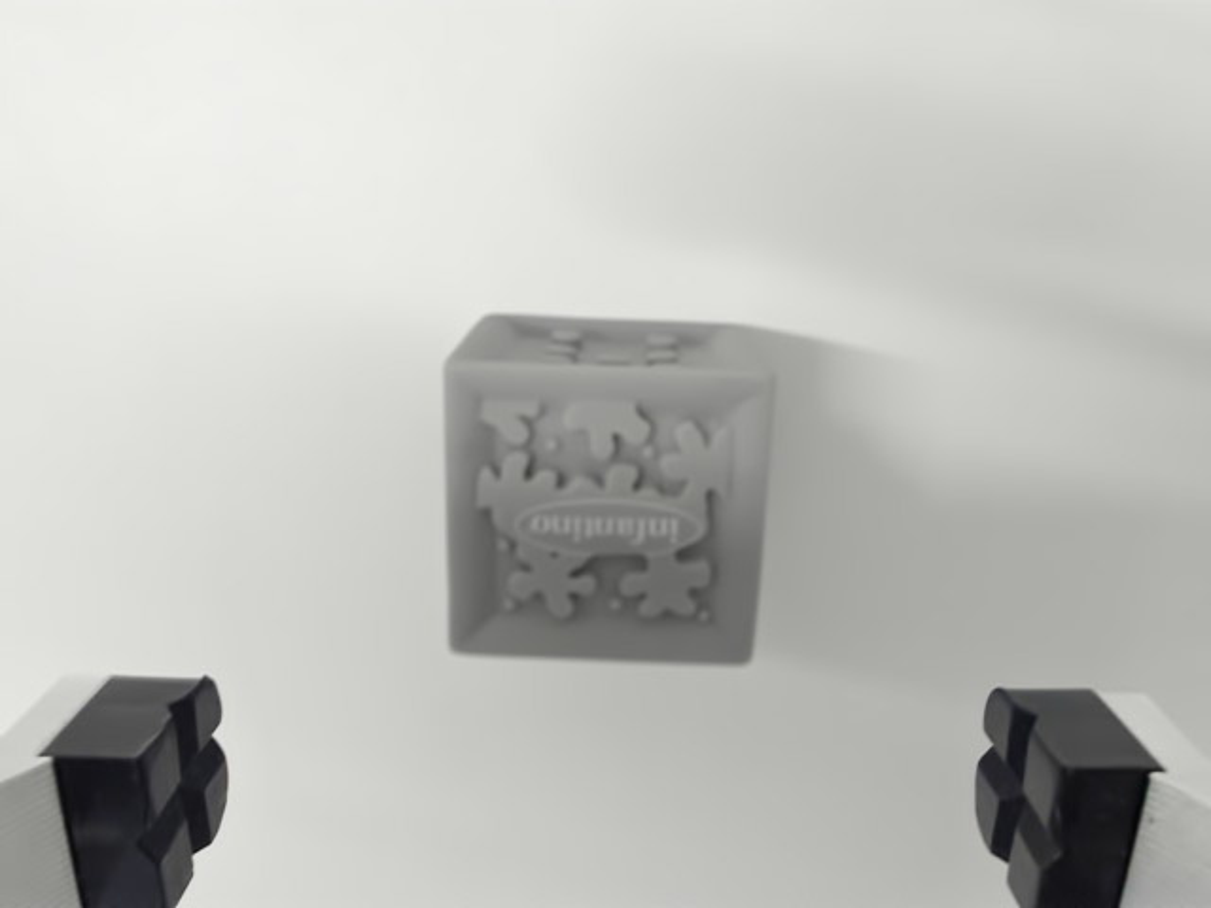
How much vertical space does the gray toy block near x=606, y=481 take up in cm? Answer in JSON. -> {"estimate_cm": 5.0}
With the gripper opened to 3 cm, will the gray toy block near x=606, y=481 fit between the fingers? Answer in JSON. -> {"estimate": false}
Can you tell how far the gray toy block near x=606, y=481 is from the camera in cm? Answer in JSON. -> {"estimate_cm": 16.1}
